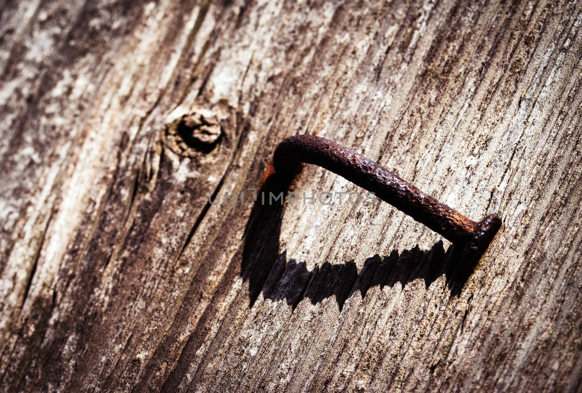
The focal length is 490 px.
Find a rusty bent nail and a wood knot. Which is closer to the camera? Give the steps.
Rusty bent nail: at (388, 190), depth ≈ 7.2 cm
Wood knot: at (193, 134), depth ≈ 9.4 cm
Compare the depths: 7.2 < 9.4
Closer: rusty bent nail
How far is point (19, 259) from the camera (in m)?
0.100
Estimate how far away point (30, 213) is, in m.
0.103
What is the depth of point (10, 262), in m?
0.100
